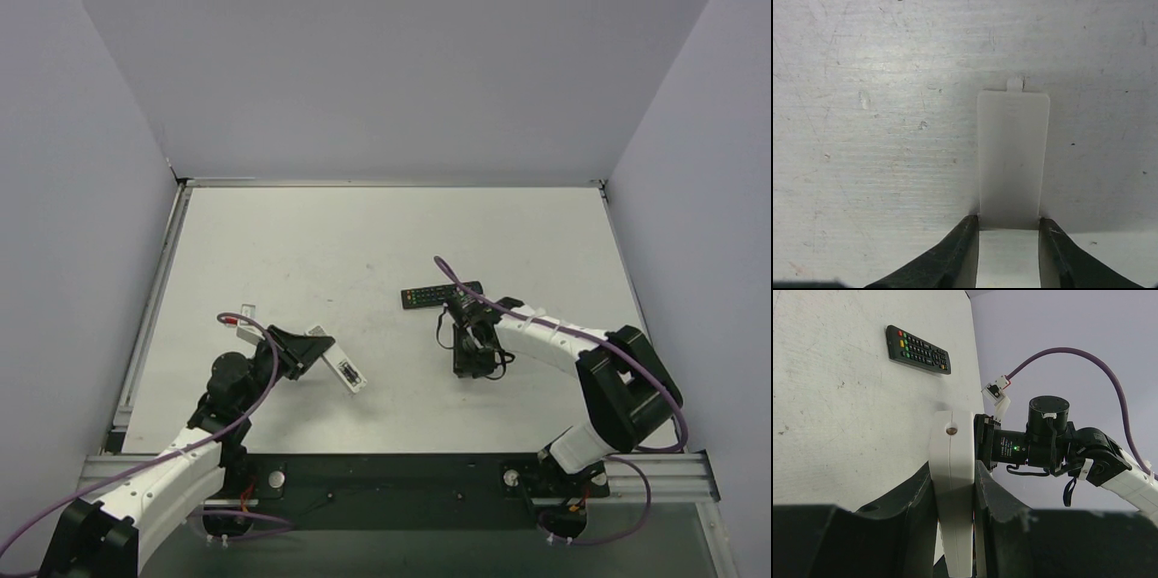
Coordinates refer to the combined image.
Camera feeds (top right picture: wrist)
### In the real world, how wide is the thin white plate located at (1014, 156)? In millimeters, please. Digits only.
25

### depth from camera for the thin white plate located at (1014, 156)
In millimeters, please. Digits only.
128

